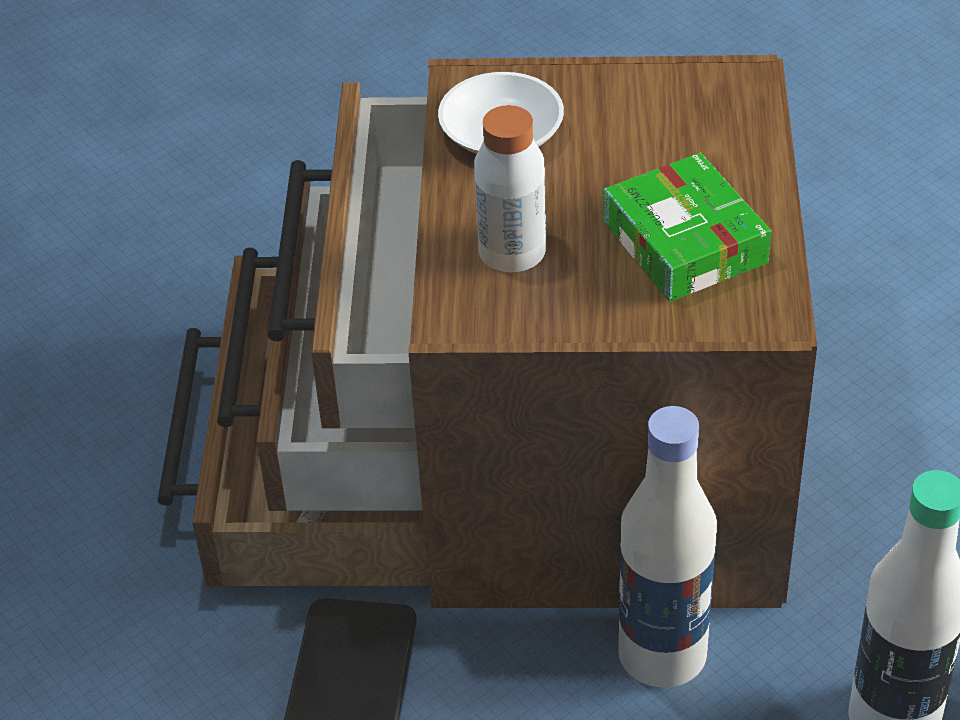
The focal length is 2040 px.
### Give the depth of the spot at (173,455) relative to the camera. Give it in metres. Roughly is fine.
about 1.5 meters

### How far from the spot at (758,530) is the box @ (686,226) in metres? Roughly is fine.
about 0.2 meters

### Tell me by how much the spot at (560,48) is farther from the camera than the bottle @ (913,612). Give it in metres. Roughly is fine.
about 0.6 meters

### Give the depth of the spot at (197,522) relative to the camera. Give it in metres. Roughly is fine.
about 1.4 meters

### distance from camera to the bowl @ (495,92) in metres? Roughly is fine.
about 1.4 meters

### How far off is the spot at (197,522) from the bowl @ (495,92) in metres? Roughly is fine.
about 0.4 meters

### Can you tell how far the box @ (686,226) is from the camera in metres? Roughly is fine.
about 1.3 meters

